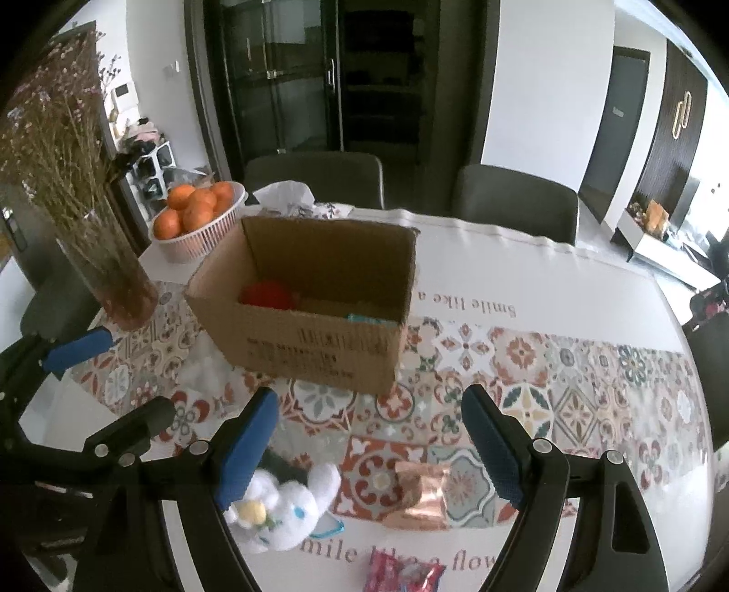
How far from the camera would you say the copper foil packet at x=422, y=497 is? 23.3 cm
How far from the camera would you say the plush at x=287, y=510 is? 19.7 cm
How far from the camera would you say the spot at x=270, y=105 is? 117.9 cm
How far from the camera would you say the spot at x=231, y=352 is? 32.8 cm
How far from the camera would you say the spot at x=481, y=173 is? 57.8 cm
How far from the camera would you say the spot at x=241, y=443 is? 7.6 cm
